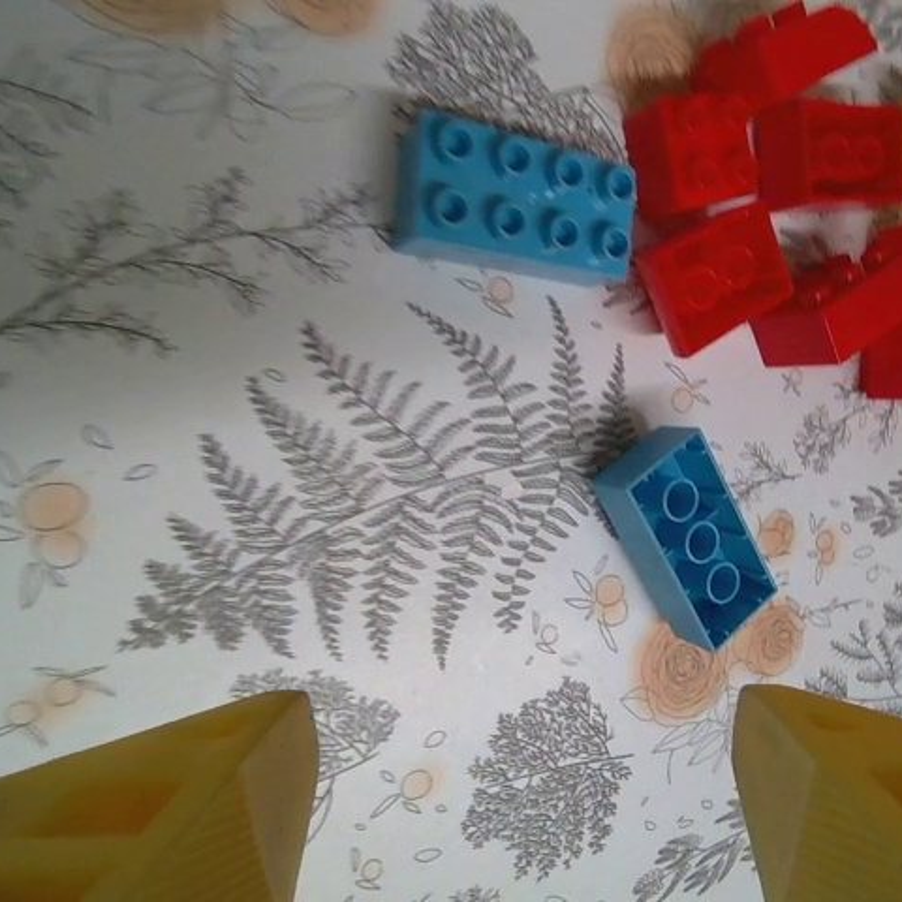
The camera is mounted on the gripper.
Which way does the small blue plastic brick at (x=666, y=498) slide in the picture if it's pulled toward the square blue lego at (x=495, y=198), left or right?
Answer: Left
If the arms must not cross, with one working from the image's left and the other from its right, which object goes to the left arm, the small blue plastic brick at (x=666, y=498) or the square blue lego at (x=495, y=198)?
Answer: The square blue lego
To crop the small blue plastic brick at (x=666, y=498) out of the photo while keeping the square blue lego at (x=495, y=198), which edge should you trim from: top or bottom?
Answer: Bottom
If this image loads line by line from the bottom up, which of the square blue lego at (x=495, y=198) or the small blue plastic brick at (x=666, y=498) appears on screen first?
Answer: The small blue plastic brick
